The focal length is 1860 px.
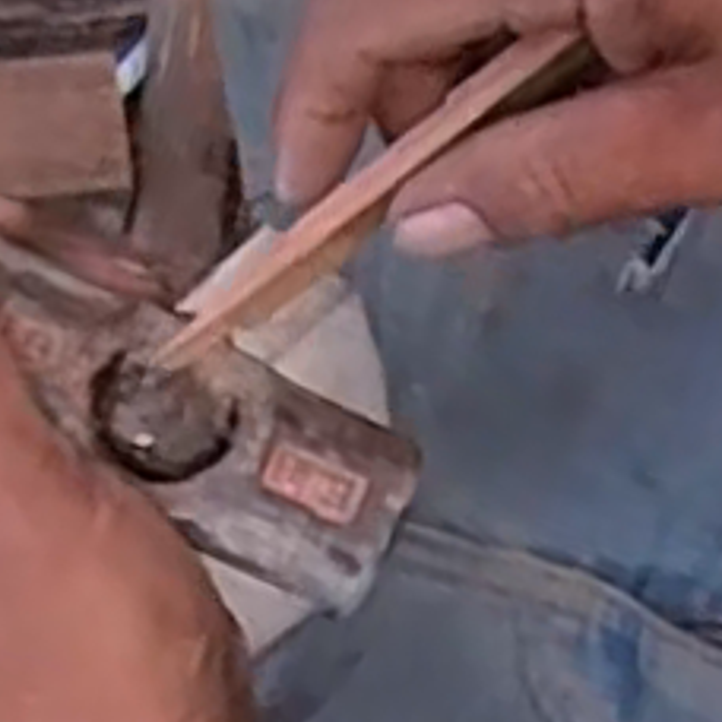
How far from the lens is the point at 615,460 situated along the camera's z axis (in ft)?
1.540

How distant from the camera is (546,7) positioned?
295 millimetres

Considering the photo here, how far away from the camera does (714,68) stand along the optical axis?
298mm

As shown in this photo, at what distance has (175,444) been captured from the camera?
348 mm

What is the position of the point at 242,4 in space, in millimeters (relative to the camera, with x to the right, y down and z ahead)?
(-38, -115, 594)

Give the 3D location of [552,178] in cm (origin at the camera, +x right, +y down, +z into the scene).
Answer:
(3.3, -3.1, 31.5)

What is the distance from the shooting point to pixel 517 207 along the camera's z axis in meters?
0.320

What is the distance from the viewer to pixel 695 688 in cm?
43.3

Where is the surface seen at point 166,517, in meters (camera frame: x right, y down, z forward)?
(-0.036, 0.029, 0.347)

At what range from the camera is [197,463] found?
1.149 ft

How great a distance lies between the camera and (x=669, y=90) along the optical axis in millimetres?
304

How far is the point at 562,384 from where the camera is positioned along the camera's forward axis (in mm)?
477
